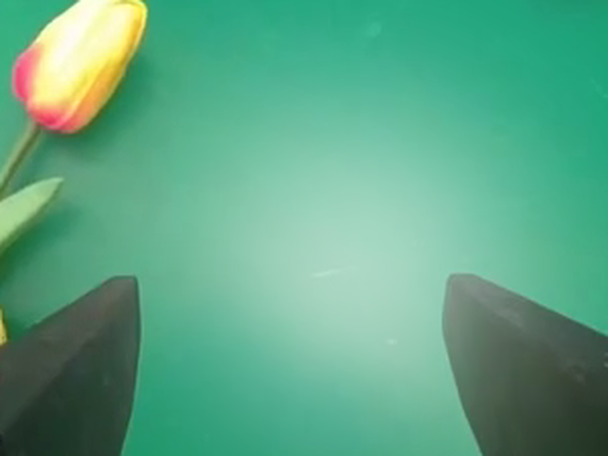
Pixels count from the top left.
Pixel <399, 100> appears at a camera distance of 23.7 cm.
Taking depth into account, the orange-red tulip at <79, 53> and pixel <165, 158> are 4.6 cm apart.
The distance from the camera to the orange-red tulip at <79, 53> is 19.4 cm.
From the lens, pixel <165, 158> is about 22.1 cm away.
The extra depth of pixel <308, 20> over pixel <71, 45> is 4.4 cm.
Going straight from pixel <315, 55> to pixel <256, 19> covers 2.6 cm.
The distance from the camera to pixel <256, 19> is 23.5 cm.
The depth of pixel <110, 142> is 21.9 cm.
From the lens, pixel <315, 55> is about 23.5 cm away.
